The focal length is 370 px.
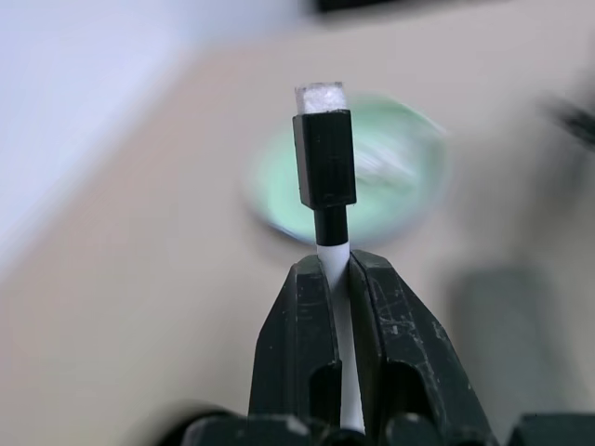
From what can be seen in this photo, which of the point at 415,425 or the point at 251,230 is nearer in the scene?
the point at 415,425

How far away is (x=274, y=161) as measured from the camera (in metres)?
0.42

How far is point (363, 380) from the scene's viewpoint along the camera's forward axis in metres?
0.07

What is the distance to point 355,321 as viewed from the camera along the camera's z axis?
8.2cm

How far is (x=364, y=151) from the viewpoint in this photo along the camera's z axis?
0.38 meters

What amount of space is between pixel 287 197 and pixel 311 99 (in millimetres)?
294

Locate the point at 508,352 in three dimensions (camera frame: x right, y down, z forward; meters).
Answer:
(0.140, 0.085, 0.240)

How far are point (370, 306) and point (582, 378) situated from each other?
0.775ft

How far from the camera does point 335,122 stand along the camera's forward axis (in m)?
0.09

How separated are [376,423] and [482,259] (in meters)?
0.26

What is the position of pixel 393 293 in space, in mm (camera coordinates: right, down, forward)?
(19, 14, 74)

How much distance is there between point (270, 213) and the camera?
1.248 feet

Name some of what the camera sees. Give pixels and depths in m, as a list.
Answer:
- white marker (325, 158): 0.087 m

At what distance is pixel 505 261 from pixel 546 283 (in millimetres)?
31

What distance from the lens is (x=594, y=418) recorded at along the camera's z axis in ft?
0.17

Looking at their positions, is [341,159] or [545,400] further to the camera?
[545,400]

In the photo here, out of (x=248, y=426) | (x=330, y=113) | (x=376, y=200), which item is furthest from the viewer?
(x=376, y=200)

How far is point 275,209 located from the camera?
0.37 metres
